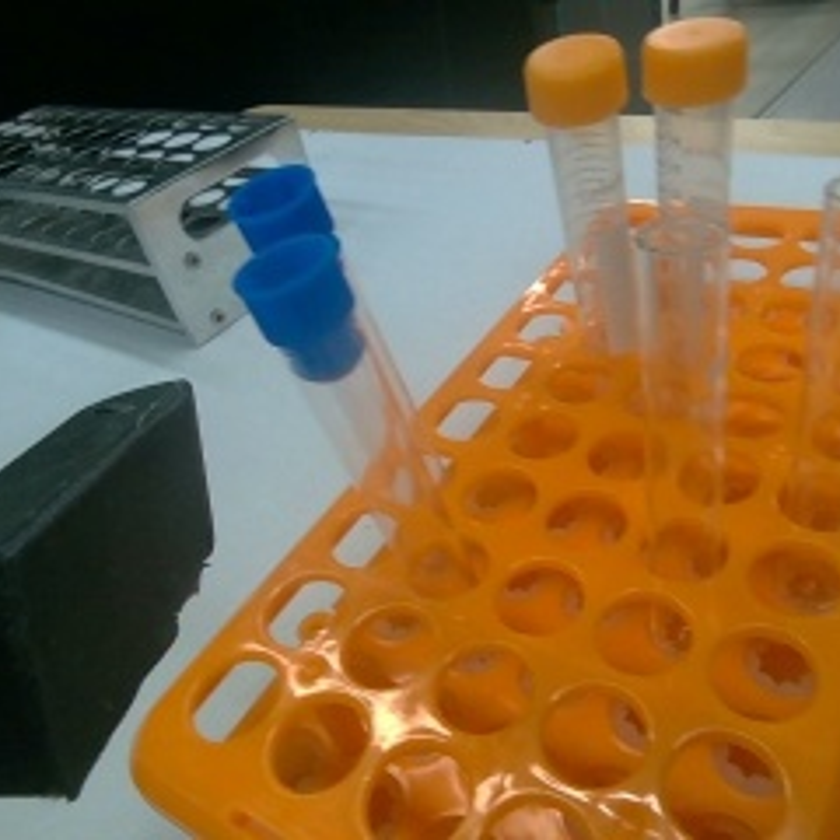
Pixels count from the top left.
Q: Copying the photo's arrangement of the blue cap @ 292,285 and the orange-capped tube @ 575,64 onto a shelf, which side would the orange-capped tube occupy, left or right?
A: right
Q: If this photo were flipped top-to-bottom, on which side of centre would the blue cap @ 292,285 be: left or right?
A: left
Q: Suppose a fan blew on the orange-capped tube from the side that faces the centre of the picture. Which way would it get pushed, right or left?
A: right
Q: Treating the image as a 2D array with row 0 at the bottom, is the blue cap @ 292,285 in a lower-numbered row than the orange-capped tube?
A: yes
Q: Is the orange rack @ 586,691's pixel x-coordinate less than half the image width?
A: no
